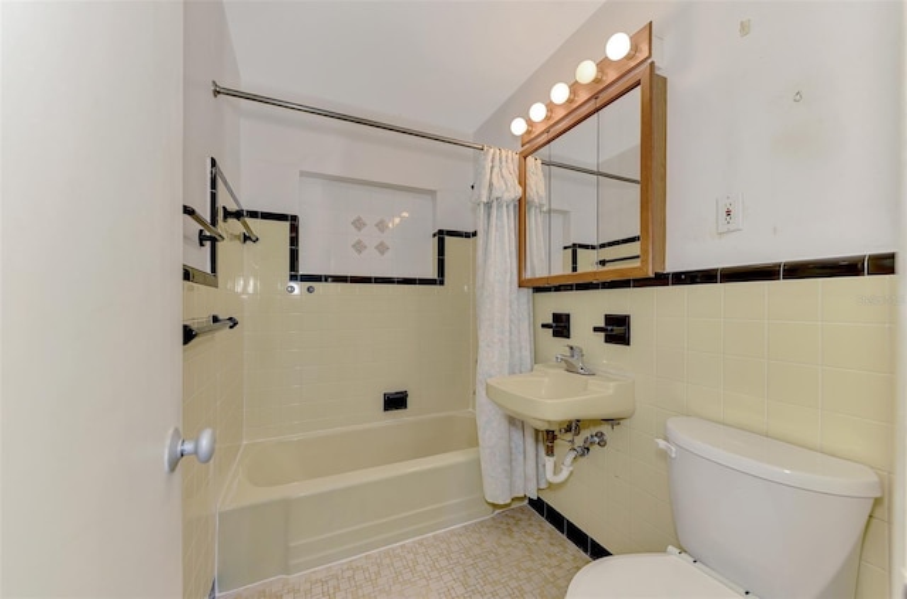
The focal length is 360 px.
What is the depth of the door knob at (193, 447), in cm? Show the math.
Edge pixels: (164, 451), (214, 451)
Actual size ~ 7.6 cm
Size in pixels = 214 - 164 = 50 px
Distance from the camera = focal length * actual size / size in pixels = 360 * 7.6 / 50 = 54.7 cm
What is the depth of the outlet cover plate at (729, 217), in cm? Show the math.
Edge pixels: (728, 195), (728, 233)
Actual size ~ 11.2 cm
Size in pixels = 233 - 195 = 38 px
Distance from the camera = focal length * actual size / size in pixels = 360 * 11.2 / 38 = 106.1 cm
